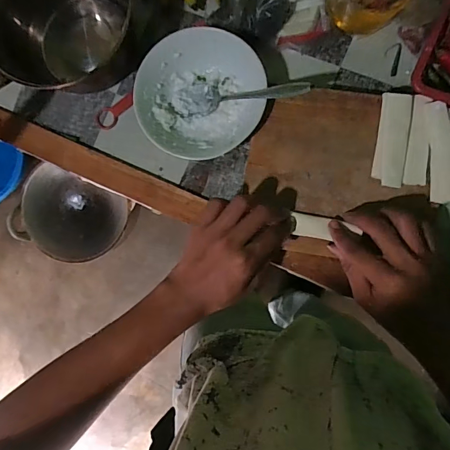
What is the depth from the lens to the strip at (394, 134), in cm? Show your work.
Edges: (399, 93), (385, 186)
True size parallel to the image plane ~ 10.4 cm
Apparent size = sqrt((399 - 385)**2 + (186 - 93)**2) = 94 px
Focal length ~ 390 px
Distance = focal length * true size / apparent size = 390 * 10.4 / 94 = 43.1 cm
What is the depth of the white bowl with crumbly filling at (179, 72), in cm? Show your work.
Edges: (133, 87), (267, 87)
True size parallel to the image plane ~ 16.3 cm
Apparent size = 267 - 133 = 134 px
Distance = focal length * true size / apparent size = 390 * 16.3 / 134 = 47.4 cm
